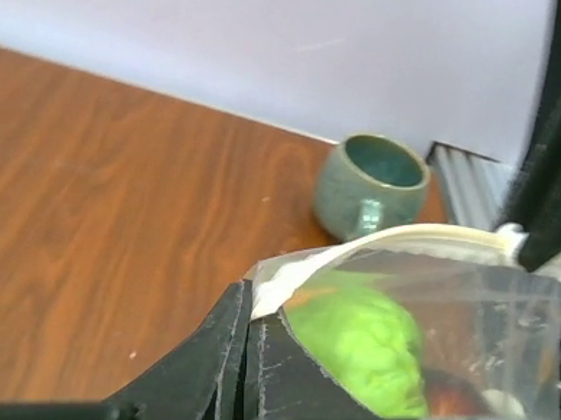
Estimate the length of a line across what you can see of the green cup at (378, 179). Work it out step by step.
Physical span ≈ 11.6 cm
Edges: (313, 198), (427, 166)
Apparent span = √((427 - 313)² + (198 - 166)²) = 118 px
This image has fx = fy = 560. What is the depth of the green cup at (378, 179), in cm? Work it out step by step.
Depth = focal length · physical span / apparent span = 560 · 11.6 / 118 = 55.1 cm
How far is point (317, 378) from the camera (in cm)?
8.5
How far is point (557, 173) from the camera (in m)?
0.220
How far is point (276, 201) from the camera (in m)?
0.583
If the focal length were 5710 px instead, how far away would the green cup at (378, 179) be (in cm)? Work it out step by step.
Depth = focal length · physical span / apparent span = 5710 · 11.6 / 118 = 561.3 cm
